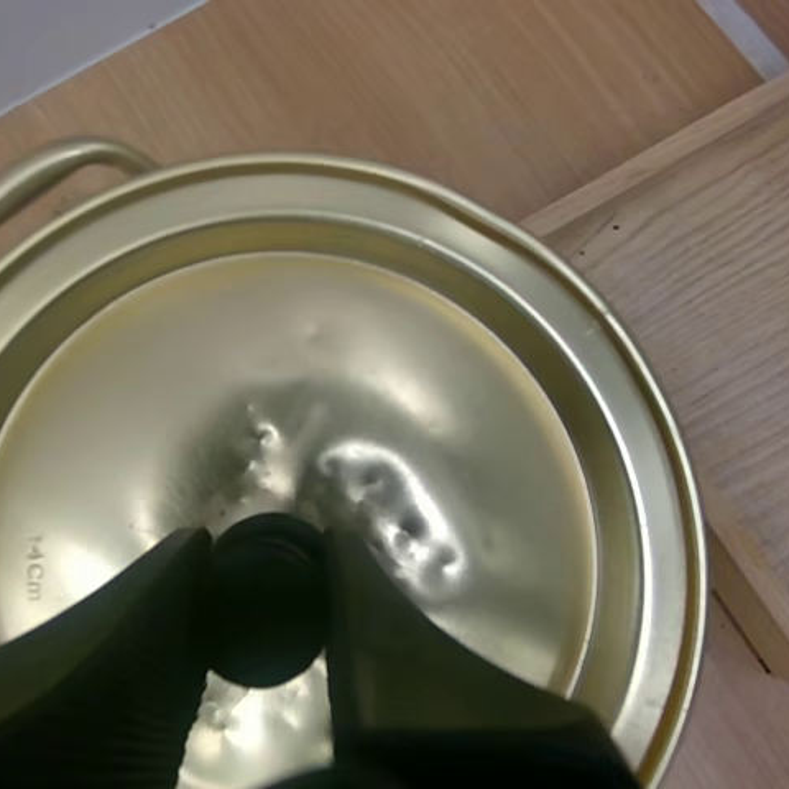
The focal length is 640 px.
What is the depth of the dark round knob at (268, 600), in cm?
11.8
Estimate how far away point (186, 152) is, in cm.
24.0
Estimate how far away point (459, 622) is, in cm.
13.8
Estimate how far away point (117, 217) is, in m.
0.14
